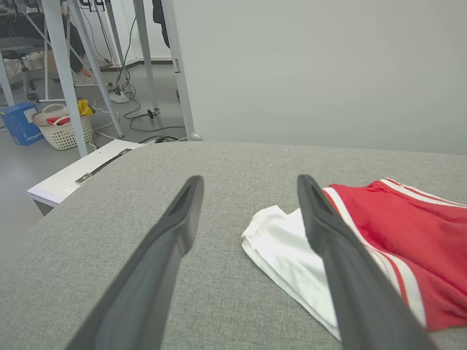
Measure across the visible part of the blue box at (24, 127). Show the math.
Real size ~ 21.0 cm
Endpoints: (15, 104), (30, 143)
Size in pixels = sqrt((30 - 15)**2 + (143 - 104)**2) = 42 px
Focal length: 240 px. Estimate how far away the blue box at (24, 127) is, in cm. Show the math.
Distance from the camera = focal length * real size / size in pixels = 240 * 21.0 / 42 = 120.0 cm
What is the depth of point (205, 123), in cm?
68.7
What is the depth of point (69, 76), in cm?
85.4
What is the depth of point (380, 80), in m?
0.507
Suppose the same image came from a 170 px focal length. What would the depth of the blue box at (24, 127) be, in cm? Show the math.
Distance from the camera = focal length * real size / size in pixels = 170 * 21.0 / 42 = 85.0 cm
